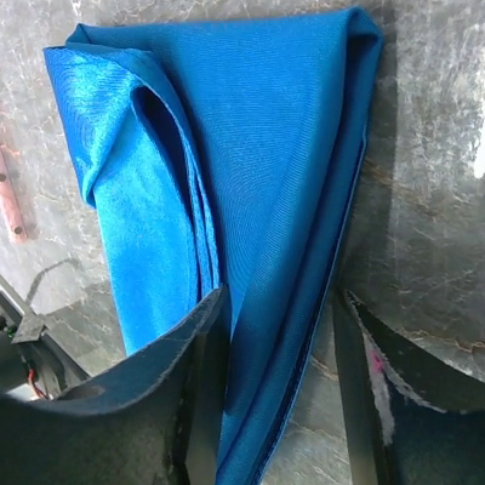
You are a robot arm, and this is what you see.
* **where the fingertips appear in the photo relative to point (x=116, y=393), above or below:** above
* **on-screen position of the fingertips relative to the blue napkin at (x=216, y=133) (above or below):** below
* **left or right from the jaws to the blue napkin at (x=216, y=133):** left
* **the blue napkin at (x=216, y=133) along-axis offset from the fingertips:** 4.1 cm
